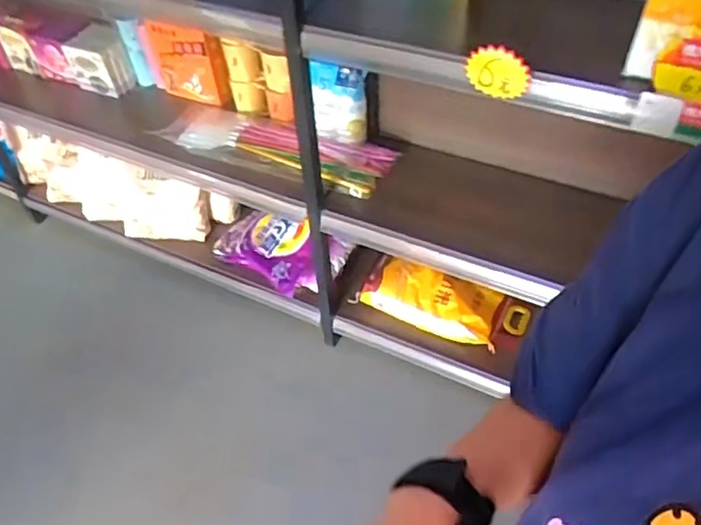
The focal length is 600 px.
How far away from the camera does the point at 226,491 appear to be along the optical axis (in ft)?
4.766

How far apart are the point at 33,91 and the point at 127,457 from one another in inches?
45.11

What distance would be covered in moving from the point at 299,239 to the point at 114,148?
1.671ft

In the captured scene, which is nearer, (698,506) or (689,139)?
(698,506)

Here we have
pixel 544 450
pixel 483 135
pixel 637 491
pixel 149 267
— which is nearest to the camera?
pixel 637 491

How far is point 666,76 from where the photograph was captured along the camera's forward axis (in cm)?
81.4

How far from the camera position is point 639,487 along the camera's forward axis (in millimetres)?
243

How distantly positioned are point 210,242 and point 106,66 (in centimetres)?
55.2

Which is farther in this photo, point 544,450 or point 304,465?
point 304,465

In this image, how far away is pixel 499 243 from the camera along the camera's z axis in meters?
1.315

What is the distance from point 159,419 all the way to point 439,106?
983 millimetres

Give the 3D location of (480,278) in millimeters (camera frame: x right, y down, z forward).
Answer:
(259, 32, 1198)

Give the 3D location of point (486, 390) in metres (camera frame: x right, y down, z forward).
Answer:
(0.324, 0.306, 1.442)

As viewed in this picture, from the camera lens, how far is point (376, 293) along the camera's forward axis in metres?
1.527

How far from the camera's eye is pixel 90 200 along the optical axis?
6.068 ft

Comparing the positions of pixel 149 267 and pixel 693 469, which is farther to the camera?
pixel 149 267

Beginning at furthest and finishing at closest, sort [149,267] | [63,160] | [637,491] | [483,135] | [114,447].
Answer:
[63,160]
[149,267]
[114,447]
[483,135]
[637,491]

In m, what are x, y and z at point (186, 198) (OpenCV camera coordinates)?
(-0.467, -0.183, 1.716)

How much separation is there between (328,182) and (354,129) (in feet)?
0.569

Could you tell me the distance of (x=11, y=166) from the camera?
1.865 m

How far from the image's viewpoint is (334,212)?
1297mm

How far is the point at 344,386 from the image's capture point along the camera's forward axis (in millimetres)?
1533

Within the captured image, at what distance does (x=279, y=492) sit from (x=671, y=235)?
135.1cm
